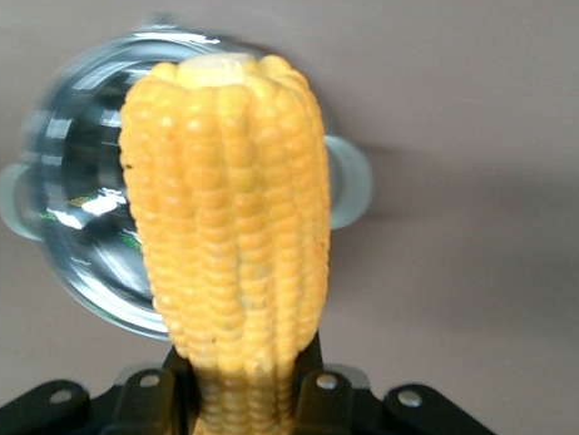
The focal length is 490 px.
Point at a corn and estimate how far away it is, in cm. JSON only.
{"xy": [224, 153], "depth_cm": 10.3}
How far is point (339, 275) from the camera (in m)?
0.487
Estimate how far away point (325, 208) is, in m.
0.123
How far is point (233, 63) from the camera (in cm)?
11.2
